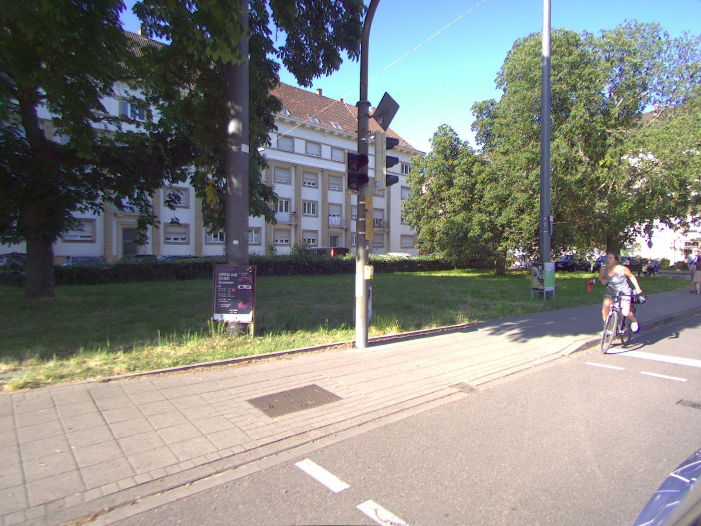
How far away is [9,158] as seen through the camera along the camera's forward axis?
37.5 feet

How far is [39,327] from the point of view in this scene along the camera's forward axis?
7.52 m

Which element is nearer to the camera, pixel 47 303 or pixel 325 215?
pixel 47 303

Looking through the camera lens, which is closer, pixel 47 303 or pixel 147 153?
pixel 47 303

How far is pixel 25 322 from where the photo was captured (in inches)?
317

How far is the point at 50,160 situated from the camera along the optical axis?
38.0 feet

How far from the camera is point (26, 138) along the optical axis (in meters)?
11.5

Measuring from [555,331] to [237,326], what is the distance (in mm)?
5741

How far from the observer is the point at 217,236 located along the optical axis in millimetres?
39836

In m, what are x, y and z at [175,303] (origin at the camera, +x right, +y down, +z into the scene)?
(-4.79, 1.06, 11.74)

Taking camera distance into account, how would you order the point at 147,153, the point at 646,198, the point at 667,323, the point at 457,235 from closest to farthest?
the point at 667,323, the point at 147,153, the point at 646,198, the point at 457,235

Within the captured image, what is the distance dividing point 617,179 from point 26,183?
2508 cm

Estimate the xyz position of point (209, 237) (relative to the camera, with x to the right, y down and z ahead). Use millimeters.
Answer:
(-12892, -2258, 39394)

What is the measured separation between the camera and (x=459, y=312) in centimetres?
935

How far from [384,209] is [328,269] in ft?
99.3

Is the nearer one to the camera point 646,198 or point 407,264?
point 646,198

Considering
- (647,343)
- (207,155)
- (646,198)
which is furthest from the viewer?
(646,198)

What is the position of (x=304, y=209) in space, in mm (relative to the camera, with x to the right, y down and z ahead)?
(-5015, -5603, 47118)

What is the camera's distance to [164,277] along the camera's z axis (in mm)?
20089

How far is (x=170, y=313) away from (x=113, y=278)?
443 inches

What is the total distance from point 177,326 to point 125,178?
329 inches

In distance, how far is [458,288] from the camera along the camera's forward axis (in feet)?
53.9

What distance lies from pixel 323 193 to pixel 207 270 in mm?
28010
